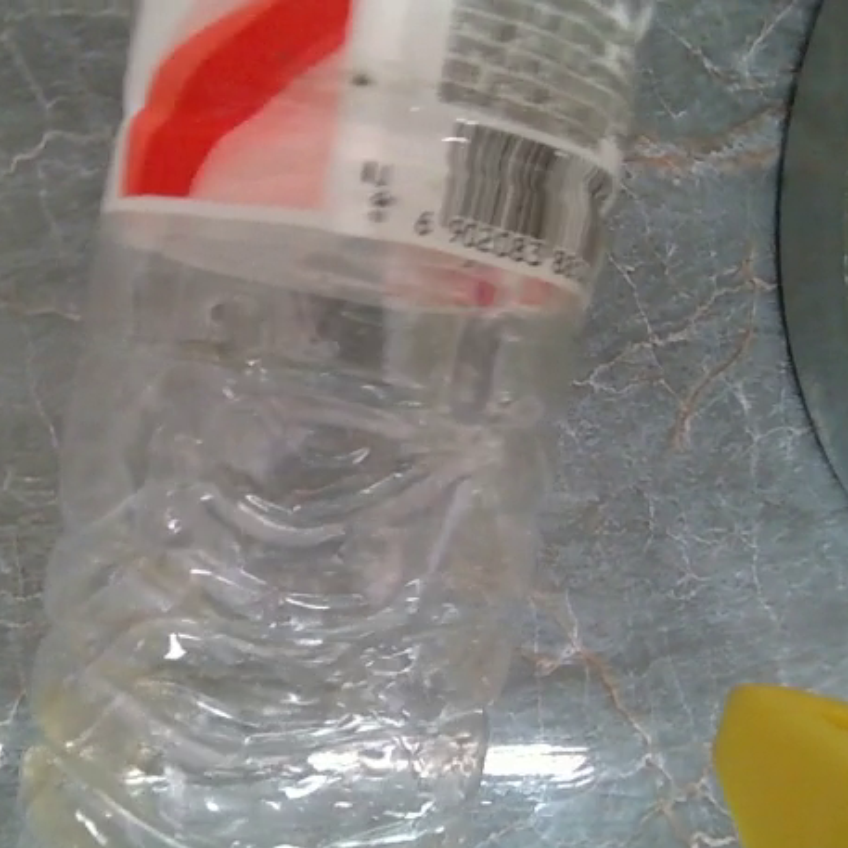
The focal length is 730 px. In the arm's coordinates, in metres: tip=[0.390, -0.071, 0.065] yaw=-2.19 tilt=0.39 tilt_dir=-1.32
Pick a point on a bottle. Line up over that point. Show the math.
Bottle: pixel (396, 449)
Spot straight below the gripper: (290, 588)
Error right in the picture: about 0.022 m
Error up in the picture: about 0.026 m
Picture right, in the arm's axes = (cos(yaw), sin(yaw)) = (cos(-2.19), sin(-2.19)) = (-0.580, -0.814)
Picture up, in the arm's axes = (-sin(yaw), cos(yaw)) = (0.814, -0.580)
Move = error right * picture right + error up * picture up = 0.022 * (-0.580, -0.814) + 0.026 * (0.814, -0.580) = (0.008, -0.033) m
Target = tip + move = (0.390, -0.071) + (0.008, -0.033) = (0.398, -0.104) m
Length of the move = sqrt(0.008^2 + (-0.033)^2) = 0.034 m
Already lined up (within 0.02 m)? 0.034 >= 0.02, so no
